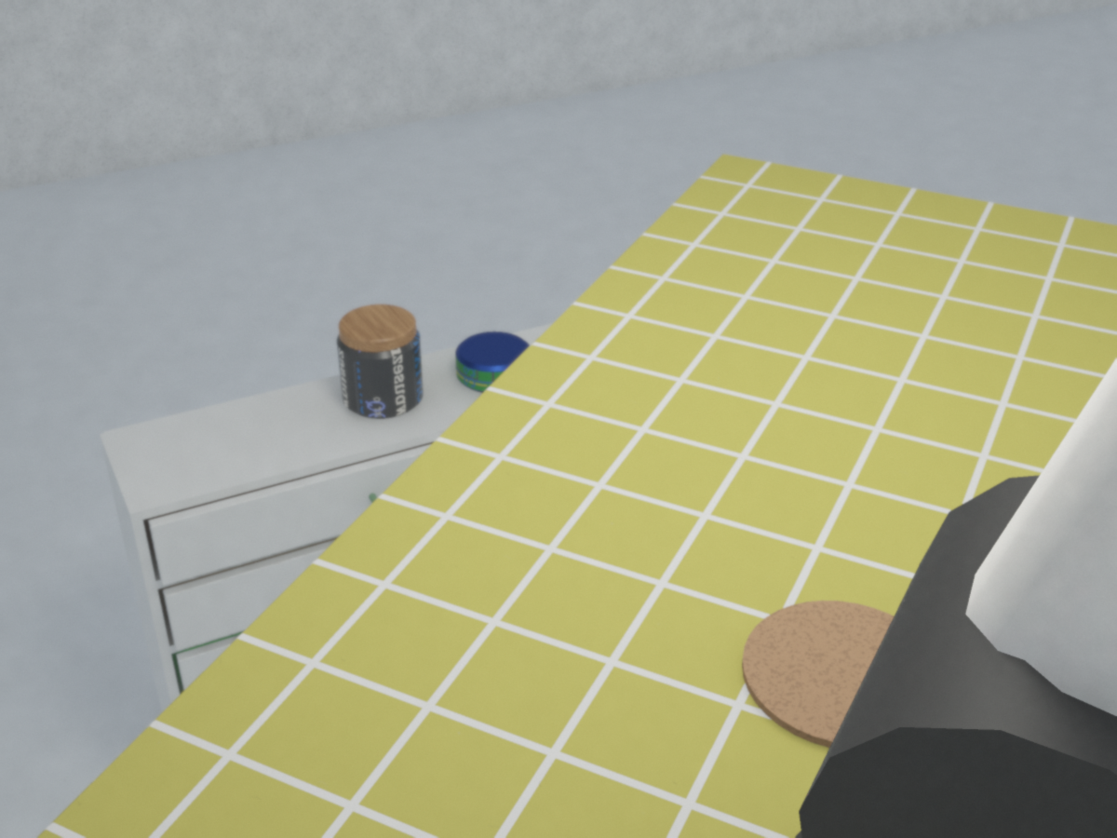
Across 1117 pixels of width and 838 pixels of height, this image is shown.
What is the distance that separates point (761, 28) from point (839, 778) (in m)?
3.622

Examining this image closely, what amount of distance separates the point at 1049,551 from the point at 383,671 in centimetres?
32.7

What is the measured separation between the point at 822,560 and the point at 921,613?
0.269m

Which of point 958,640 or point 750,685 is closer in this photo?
point 958,640

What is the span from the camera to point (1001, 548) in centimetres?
33.8

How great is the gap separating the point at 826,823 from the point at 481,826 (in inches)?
7.45

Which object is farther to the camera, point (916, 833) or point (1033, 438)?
point (1033, 438)

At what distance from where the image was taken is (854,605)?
594mm

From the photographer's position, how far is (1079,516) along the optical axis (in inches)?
11.76

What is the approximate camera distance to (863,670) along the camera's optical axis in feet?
1.834

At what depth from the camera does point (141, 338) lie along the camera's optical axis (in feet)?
7.928

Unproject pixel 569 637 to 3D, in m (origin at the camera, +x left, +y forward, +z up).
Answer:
(-0.005, 0.581, -0.097)

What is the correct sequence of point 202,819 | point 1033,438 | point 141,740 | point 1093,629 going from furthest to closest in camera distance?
point 1033,438
point 141,740
point 202,819
point 1093,629

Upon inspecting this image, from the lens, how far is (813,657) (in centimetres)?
56.6

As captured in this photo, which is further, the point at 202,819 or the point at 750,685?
the point at 750,685

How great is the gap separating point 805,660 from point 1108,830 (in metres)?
0.269

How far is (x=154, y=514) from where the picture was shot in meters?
1.255

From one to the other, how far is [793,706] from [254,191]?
2645 millimetres

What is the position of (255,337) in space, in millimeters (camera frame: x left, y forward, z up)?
(563, 2422, 151)

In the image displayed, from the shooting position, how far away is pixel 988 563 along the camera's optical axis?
346 millimetres

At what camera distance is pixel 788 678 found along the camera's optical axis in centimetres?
55.5

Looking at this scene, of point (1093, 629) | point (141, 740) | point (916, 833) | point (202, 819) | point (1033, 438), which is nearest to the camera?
point (1093, 629)

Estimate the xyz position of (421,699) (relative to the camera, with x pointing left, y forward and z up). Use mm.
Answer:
(58, 549, -118)
